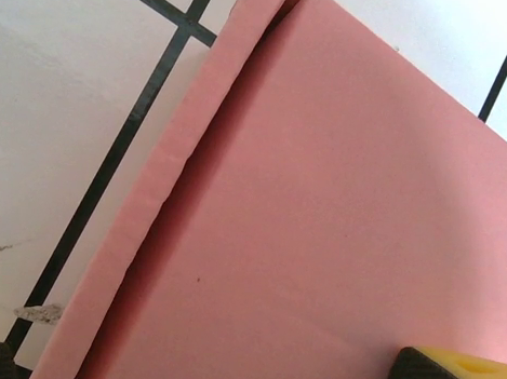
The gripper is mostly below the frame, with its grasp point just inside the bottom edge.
The axial distance from the jaws to the pink paper box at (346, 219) is 1.0 inches.
For the TCP to aim directly at the pink paper box, the required in-plane correction is 1.4 inches to the right and 0.9 inches up.
